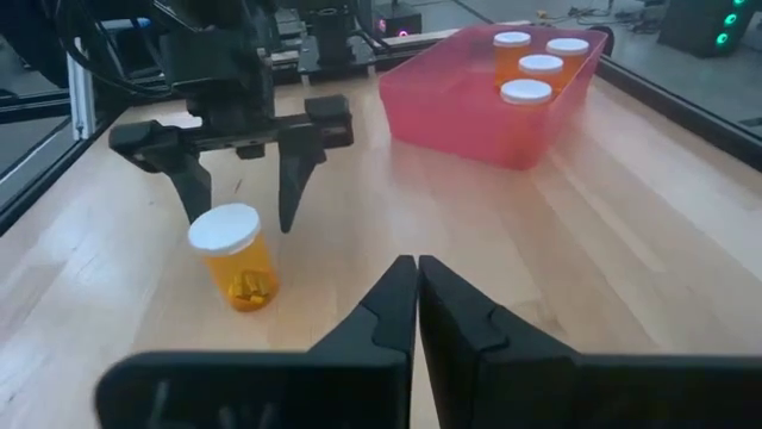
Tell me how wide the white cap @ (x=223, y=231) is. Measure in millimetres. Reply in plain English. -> The estimated width of the white cap @ (x=223, y=231) is 46 mm.
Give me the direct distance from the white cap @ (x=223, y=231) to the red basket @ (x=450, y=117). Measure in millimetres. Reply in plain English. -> The distance separating the white cap @ (x=223, y=231) and the red basket @ (x=450, y=117) is roughly 249 mm.
